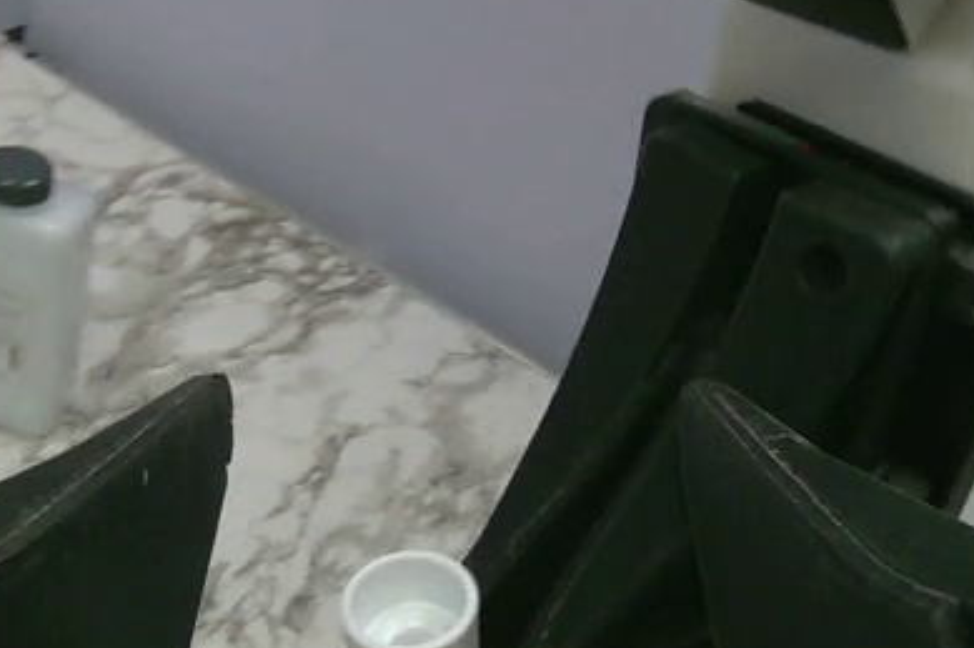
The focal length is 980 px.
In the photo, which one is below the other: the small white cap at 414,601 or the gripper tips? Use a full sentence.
In the photo, the small white cap at 414,601 is below the gripper tips.
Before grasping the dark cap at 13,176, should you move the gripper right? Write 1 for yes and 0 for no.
0
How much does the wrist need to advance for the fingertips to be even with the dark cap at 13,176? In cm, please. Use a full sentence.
The forward offset of the dark cap at 13,176 from the gripper's fingertips along the gripper's pointing direction is 26.9 cm.
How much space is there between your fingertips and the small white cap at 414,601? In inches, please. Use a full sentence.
The small white cap at 414,601 sits 1.2 in from the gripper's fingertips.
